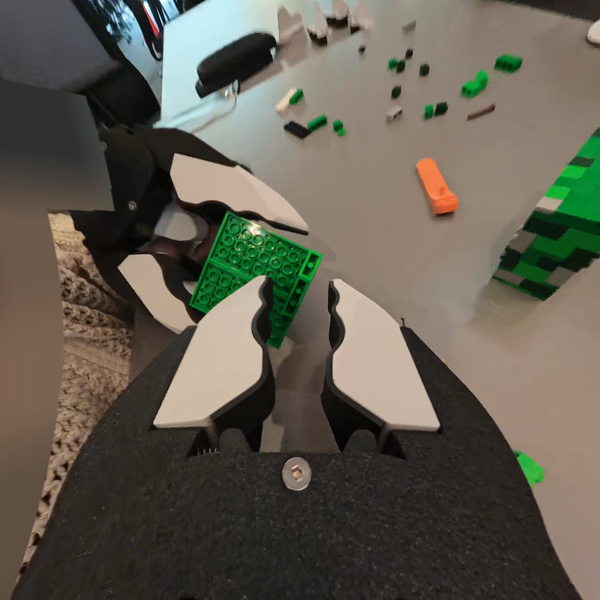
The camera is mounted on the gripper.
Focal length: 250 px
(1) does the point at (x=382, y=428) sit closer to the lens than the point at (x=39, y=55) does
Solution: Yes.
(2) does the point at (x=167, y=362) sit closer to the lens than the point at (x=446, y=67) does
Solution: Yes.
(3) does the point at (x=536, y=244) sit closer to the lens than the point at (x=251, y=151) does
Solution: Yes.
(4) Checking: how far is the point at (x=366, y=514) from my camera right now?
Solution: Roughly 1.7 inches.
